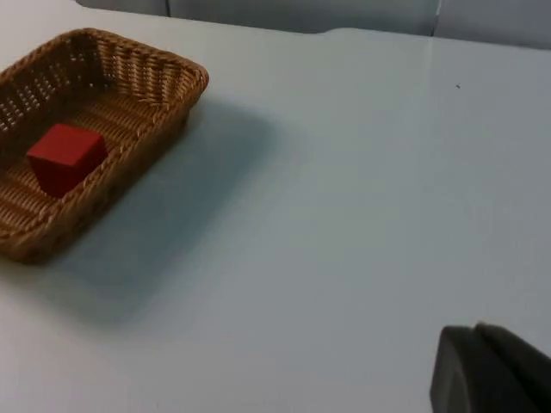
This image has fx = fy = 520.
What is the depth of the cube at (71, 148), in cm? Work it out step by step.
Physical span ≈ 7.1 cm
Opposite edges: (38, 181), (91, 130)
Apparent span = sqrt((91 - 38)^2 + (181 - 130)^2) = 74 px
Distance = focal length * physical span / apparent span = 520 * 7.1 / 74 = 49.9 cm
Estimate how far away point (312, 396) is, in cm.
40.3
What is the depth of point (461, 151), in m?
0.593
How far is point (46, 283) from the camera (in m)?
0.466
